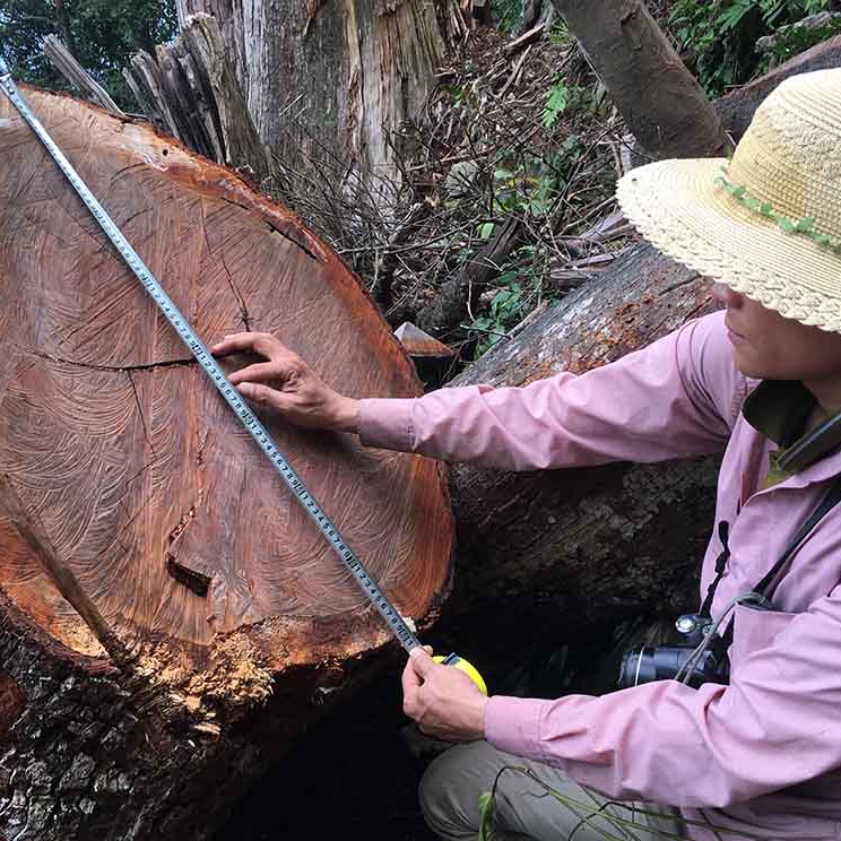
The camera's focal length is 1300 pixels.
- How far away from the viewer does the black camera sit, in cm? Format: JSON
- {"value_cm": 144}
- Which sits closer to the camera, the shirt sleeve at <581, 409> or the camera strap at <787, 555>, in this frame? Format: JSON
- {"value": "camera strap"}
